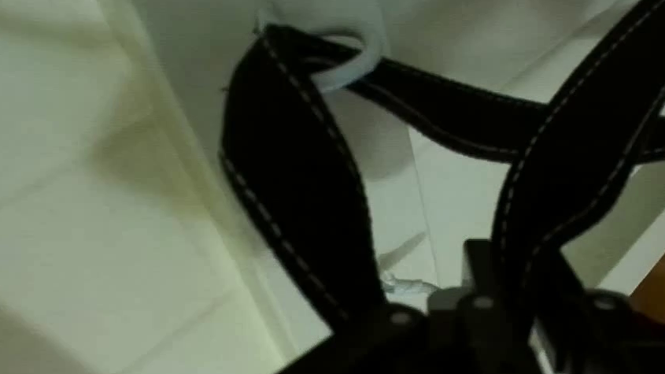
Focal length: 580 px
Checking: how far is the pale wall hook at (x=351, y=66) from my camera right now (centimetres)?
roughly 17.5 centimetres
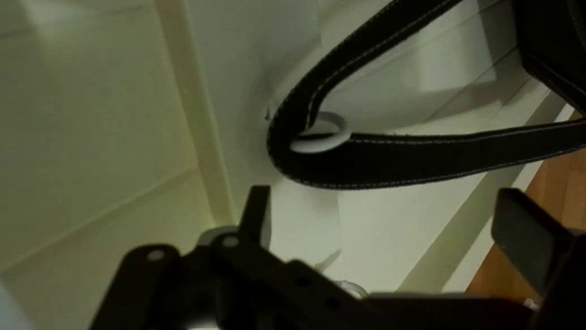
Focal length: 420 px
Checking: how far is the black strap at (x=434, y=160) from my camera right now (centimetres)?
roughly 26.6 centimetres
